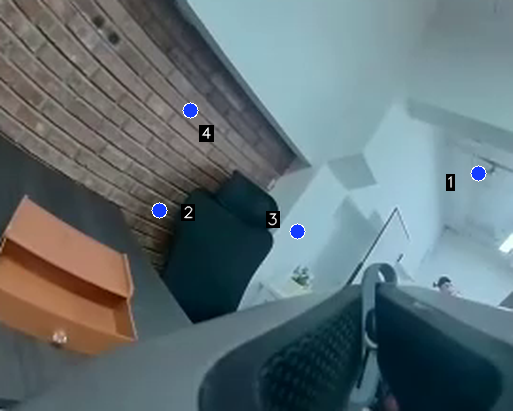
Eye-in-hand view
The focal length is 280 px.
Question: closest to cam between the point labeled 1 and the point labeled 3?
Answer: the point labeled 3

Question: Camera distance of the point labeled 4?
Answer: 1.11 meters

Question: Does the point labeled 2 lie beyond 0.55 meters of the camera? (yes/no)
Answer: yes

